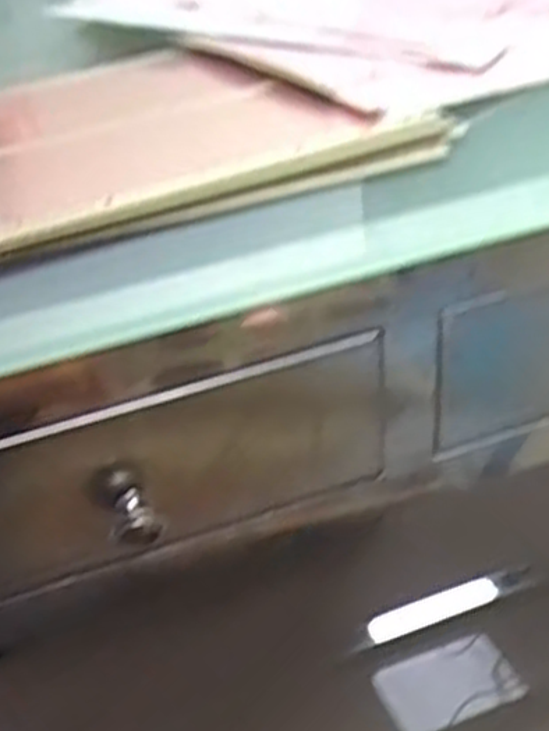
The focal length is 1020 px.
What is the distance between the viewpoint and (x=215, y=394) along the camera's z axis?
1.465 ft

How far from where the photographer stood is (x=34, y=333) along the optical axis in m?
0.408

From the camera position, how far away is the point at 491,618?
108.1 centimetres

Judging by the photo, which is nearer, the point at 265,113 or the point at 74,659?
the point at 265,113

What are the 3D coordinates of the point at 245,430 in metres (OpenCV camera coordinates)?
(-0.013, 0.030, 0.463)

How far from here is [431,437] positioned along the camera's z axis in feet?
1.672

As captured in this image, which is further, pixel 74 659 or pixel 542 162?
pixel 74 659

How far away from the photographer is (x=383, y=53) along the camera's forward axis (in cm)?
60.0

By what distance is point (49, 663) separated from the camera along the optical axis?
1072 millimetres

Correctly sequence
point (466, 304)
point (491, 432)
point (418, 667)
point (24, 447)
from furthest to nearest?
point (418, 667)
point (491, 432)
point (466, 304)
point (24, 447)

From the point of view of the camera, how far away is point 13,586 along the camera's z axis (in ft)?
1.498

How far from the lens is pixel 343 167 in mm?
498

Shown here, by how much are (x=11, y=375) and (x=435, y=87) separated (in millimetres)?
293

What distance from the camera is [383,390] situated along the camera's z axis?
0.481 metres

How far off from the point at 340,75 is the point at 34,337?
0.248 meters

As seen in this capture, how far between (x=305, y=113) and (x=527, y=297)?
15.3cm

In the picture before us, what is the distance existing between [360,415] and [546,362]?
10.4cm

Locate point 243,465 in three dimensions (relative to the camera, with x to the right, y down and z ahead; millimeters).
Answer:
(-15, 47, 473)

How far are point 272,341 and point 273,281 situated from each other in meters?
0.026

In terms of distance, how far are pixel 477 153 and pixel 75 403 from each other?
236 mm

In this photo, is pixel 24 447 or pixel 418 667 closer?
pixel 24 447

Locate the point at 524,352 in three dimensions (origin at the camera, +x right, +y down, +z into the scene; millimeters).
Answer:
(123, -6, 505)

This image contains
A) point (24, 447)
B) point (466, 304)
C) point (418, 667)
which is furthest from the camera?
point (418, 667)
